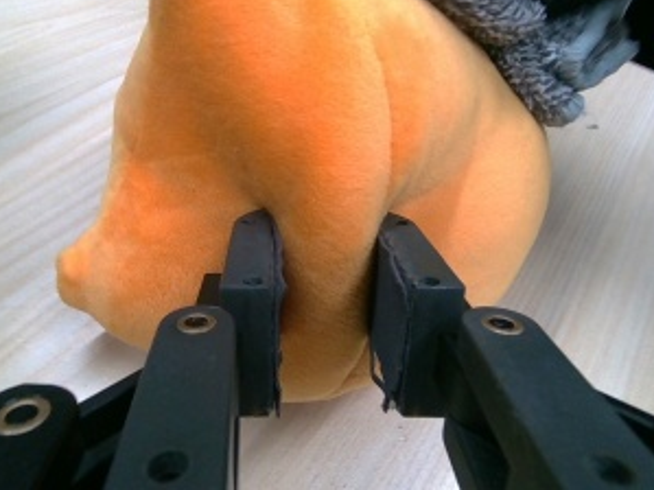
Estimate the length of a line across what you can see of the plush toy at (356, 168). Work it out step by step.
Physical size ≈ 12.1 cm
Edges: (118, 94), (540, 225)
Apparent size = sqrt((540 - 118)^2 + (225 - 94)^2) = 442 px
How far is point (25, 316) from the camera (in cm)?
15.7
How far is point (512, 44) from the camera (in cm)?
13.3
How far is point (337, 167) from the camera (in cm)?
8.7
